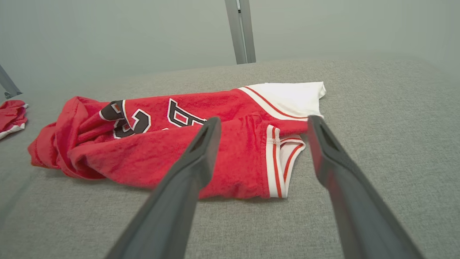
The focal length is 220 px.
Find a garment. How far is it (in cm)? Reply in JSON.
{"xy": [158, 142], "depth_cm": 23.6}
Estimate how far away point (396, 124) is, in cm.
28.3
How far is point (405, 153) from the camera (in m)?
0.245
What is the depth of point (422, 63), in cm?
43.9
